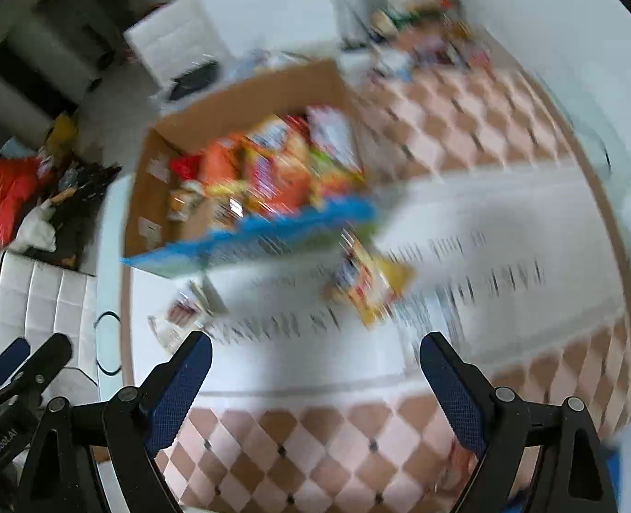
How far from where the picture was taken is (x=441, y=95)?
0.41 metres

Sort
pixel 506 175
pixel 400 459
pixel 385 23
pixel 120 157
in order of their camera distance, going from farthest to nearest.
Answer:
pixel 120 157 > pixel 385 23 > pixel 506 175 > pixel 400 459

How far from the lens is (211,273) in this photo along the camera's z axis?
0.41m

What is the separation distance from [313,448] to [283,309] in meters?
0.19

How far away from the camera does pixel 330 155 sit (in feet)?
1.25

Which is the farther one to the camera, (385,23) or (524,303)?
(385,23)

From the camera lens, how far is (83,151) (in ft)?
6.58

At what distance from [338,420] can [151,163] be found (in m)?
0.47

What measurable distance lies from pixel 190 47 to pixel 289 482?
152.3cm

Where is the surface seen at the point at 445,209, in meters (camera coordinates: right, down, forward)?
(0.176, -0.063, 0.353)

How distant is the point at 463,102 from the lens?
15.44 inches

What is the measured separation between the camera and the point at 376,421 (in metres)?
0.30

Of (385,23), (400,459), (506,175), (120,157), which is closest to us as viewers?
(400,459)

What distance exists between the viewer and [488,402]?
6.3cm

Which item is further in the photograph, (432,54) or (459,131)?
(432,54)

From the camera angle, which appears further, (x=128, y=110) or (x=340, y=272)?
(x=128, y=110)

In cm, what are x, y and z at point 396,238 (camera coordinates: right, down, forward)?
(10.4, -2.4, 35.8)

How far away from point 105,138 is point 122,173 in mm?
780

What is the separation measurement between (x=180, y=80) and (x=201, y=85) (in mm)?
170

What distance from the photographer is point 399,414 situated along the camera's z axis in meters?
0.30

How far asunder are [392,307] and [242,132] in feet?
1.28

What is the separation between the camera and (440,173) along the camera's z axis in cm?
36.8

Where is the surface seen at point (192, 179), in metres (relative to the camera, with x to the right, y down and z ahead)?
(-0.214, -0.134, 0.452)
